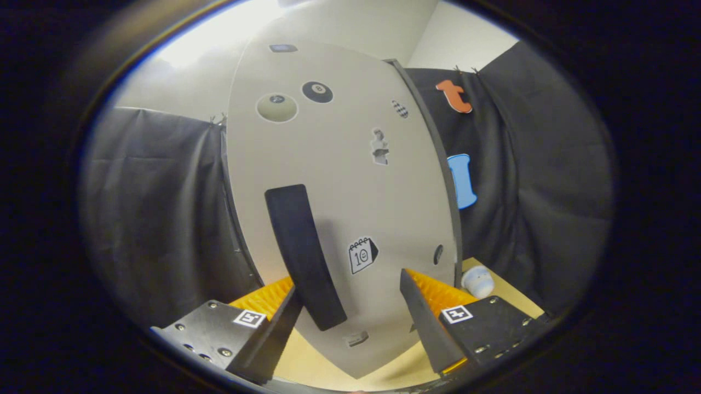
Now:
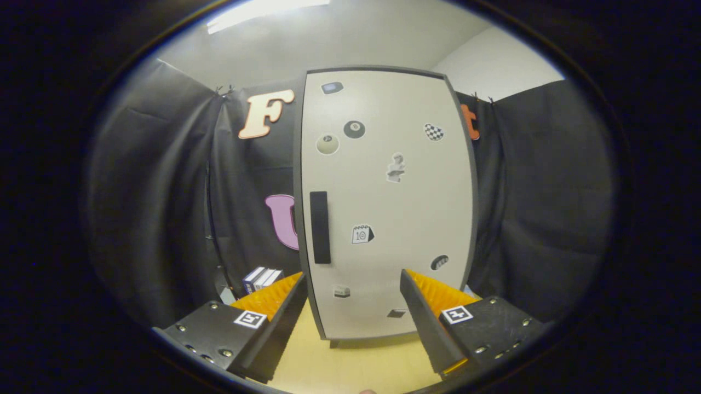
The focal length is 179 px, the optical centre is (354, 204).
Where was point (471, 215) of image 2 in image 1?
[448, 194]
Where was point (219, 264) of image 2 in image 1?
[251, 273]
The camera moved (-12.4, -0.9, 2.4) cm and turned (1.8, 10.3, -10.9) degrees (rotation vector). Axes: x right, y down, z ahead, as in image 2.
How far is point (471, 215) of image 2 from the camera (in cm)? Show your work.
Same point in image 1: (448, 194)
Lens distortion: too large to triangulate
Depth ≈ 32.2 cm
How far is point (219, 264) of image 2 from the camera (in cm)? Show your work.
Same point in image 1: (251, 273)
Lens distortion: too large to triangulate
Depth ≈ 69.5 cm
